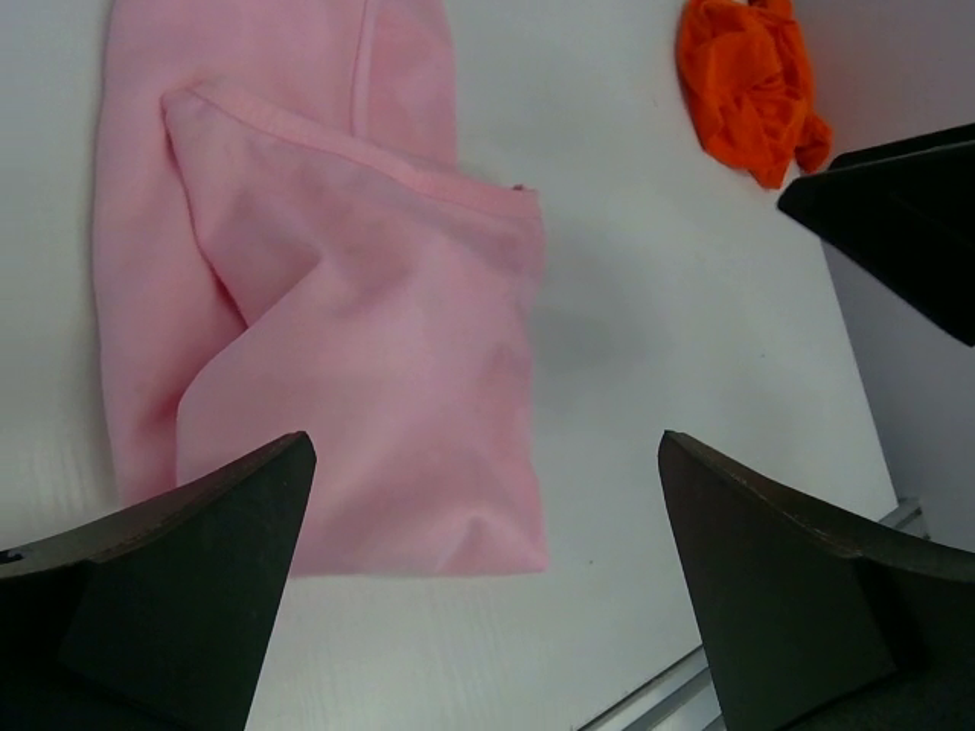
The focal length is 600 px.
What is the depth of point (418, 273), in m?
0.23
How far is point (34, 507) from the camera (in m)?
0.19
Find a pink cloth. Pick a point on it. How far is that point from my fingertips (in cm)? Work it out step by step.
Where the fingertips would meet: pixel (483, 443), depth ≈ 14.9 cm
Pink cloth: pixel (302, 270), depth ≈ 21.0 cm
Ahead = object depth − fingertip depth = 21.0 − 14.9 = 6.1 cm
Right of the fingertips ≈ -6.5 cm
Down from the fingertips ≈ -5.4 cm
Straight-line distance = √(ahead² + right² + down²) = √(6.1² + (-6.5)² + (-5.4)²) = 10.4 cm
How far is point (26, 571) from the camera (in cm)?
6.5
